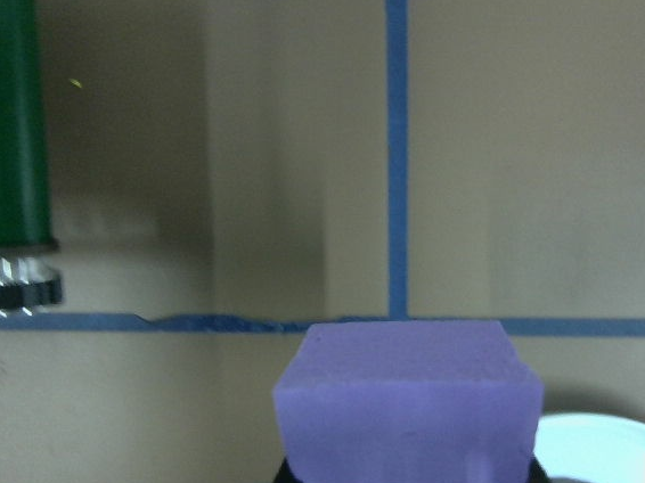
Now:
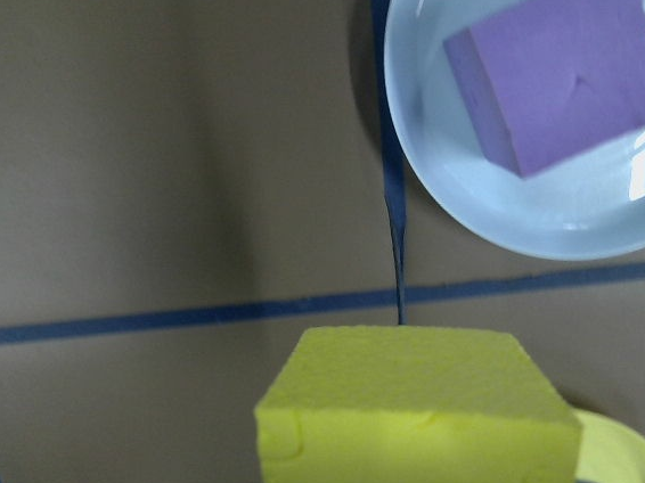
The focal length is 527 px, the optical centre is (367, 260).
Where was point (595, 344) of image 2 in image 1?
out of view
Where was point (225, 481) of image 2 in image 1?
out of view
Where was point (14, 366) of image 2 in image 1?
out of view
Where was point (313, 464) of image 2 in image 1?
moved
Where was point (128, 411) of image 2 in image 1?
out of view
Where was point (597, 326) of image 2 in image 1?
out of view
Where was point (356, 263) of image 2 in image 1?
out of view
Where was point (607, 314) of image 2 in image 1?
out of view
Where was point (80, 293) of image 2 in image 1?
out of view
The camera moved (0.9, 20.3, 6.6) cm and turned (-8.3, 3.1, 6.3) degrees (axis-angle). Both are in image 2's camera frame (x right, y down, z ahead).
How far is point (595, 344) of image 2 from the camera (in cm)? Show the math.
In image 1: out of view, so can't triangulate
Depth by eye ≈ 29.5 cm
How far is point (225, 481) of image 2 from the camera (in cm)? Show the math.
In image 1: out of view, so can't triangulate
Depth by eye ≈ 30.9 cm
